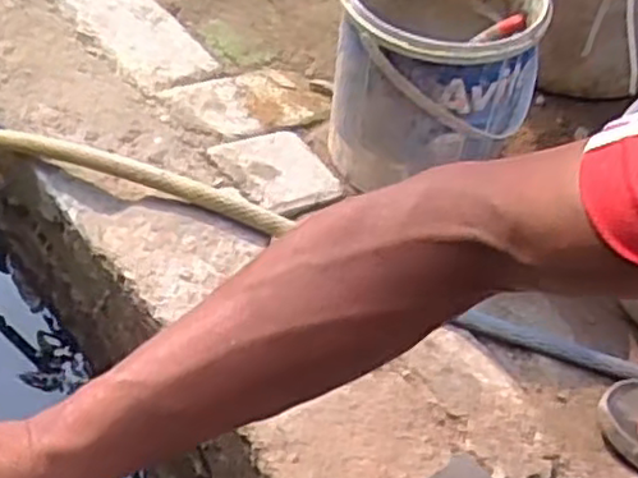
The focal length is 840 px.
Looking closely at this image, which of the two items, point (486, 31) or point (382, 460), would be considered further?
point (486, 31)

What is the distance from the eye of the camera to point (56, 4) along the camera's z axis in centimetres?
93.3

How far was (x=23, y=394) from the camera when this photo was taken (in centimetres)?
110.9

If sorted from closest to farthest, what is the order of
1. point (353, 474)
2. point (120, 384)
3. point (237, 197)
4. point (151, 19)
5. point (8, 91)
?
point (120, 384), point (353, 474), point (237, 197), point (8, 91), point (151, 19)

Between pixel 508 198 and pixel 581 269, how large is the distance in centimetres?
4.5

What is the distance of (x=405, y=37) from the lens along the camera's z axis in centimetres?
66.8

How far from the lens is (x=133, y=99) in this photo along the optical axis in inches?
33.35

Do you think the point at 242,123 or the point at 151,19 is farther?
the point at 151,19

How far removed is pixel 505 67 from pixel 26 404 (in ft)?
2.510

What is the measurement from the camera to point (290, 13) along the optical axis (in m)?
0.970

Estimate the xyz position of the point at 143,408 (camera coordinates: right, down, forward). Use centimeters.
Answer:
(-7.5, 7.2, 35.3)

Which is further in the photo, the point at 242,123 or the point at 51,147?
the point at 242,123

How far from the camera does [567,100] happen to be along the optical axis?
915 mm

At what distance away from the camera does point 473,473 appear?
579mm

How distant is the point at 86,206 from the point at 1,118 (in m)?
0.150

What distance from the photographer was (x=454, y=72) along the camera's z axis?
2.268 ft

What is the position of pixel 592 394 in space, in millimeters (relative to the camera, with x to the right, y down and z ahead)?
(232, 132, 717)

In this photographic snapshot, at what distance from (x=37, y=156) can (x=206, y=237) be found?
0.629ft

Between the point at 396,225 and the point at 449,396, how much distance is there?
1.043 ft

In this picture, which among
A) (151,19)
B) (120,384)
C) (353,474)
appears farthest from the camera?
(151,19)

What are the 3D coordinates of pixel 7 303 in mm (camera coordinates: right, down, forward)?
(-445, 92, 1181)

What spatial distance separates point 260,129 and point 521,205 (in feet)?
1.676

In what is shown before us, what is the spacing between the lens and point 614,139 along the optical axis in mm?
348
